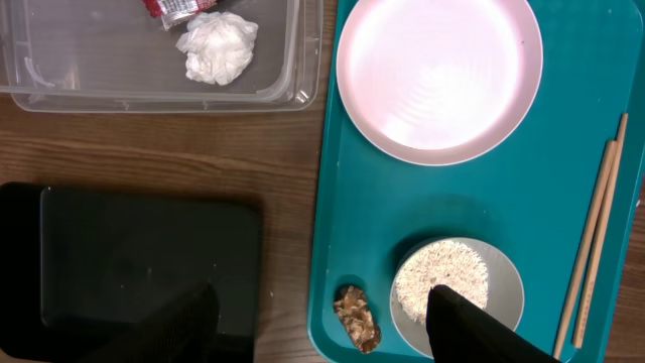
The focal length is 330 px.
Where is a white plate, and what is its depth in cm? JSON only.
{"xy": [439, 58], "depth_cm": 31.7}
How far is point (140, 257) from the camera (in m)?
0.361
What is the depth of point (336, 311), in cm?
34.2
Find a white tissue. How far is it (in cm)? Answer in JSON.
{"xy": [218, 40], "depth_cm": 29.3}
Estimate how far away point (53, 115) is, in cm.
34.9
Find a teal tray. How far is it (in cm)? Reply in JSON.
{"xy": [509, 200], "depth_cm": 33.0}
